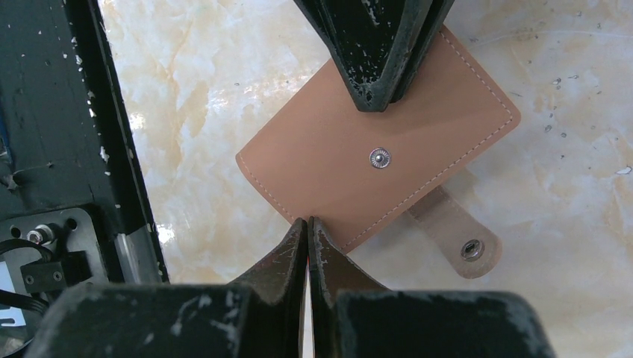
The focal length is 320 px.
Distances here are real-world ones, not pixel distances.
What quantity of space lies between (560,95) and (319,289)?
14.8 centimetres

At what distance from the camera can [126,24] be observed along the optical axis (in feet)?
0.57

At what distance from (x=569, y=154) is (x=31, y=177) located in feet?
0.97

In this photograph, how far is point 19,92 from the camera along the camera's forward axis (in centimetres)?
18.8

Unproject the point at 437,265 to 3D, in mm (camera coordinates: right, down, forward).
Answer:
(64, 44, 169)

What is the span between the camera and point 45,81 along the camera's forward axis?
185mm

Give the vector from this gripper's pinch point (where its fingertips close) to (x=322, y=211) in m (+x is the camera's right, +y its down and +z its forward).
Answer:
(0.006, -0.007, -0.004)

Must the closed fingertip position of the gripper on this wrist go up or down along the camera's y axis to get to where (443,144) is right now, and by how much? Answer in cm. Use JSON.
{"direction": "up", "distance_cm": 3.5}

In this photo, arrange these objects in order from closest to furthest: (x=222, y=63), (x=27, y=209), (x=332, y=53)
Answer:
(x=332, y=53) < (x=222, y=63) < (x=27, y=209)

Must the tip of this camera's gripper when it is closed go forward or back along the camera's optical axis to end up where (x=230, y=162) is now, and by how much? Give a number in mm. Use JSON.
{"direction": "forward", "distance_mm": 29}

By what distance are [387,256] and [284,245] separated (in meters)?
0.08

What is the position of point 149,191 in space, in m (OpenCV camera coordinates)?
(-0.098, 0.006, 0.189)

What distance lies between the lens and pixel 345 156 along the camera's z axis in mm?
139

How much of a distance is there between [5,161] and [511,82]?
11.22 inches

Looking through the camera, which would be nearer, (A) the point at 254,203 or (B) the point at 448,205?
(B) the point at 448,205

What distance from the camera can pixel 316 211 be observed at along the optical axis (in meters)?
0.14

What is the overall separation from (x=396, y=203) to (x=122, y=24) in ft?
0.57

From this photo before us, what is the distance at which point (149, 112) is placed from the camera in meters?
0.18

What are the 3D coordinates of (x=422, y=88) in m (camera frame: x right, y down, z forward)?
(0.042, -0.037, 0.128)

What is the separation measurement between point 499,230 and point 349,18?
12.7 centimetres

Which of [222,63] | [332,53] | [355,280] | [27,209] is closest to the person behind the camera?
[355,280]

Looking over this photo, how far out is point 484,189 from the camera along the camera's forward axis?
0.16 m

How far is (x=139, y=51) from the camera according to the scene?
176 millimetres

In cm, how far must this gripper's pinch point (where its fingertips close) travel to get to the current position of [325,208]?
1.2

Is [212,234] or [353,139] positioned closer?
[353,139]

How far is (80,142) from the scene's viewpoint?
18.9 cm

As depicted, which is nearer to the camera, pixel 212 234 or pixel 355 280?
pixel 355 280
